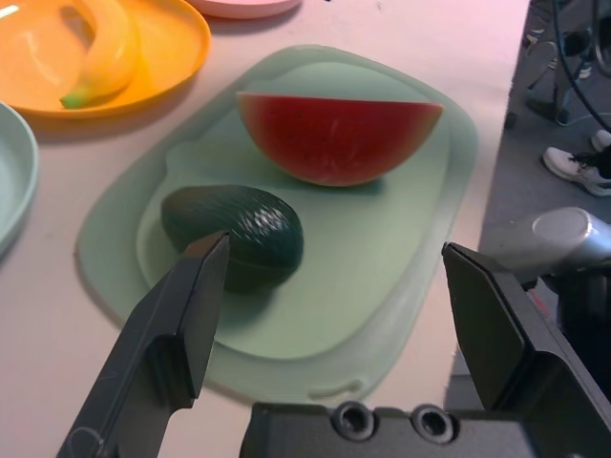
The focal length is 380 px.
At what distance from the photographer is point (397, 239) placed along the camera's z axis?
0.883ft

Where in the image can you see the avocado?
[234,234]

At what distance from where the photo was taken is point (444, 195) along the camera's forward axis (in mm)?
298

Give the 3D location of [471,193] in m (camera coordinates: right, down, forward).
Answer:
(0.134, -0.031, 0.304)

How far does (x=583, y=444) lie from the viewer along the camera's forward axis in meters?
0.068

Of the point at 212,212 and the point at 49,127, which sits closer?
the point at 212,212

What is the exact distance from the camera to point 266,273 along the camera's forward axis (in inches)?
7.62

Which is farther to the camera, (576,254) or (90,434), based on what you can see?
(576,254)

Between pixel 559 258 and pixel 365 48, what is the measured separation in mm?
335

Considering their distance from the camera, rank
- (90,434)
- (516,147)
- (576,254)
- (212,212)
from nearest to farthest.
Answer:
(90,434) < (212,212) < (576,254) < (516,147)

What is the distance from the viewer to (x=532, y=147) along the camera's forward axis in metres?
1.532

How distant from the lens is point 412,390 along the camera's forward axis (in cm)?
21.1

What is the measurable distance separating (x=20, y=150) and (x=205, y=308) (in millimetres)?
248

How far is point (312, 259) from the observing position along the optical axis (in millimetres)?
252

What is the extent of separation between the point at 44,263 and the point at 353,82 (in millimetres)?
299

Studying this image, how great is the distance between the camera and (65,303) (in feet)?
0.714

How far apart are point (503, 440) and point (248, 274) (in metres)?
0.149

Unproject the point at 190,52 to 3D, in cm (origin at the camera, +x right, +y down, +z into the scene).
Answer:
(-10.6, -16.5, 34.9)
